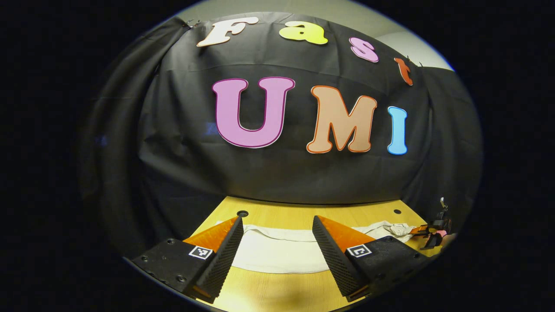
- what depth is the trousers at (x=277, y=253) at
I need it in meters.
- I'd say 0.327 meters.
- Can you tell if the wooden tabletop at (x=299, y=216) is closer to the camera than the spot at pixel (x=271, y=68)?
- No
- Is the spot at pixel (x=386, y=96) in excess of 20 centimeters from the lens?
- Yes
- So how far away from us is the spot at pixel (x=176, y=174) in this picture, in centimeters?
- 53.5 centimeters, roughly.
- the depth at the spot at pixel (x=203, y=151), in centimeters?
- Depth: 53.9 centimeters.
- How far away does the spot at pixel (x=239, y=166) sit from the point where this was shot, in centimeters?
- Approximately 56.1 centimeters.
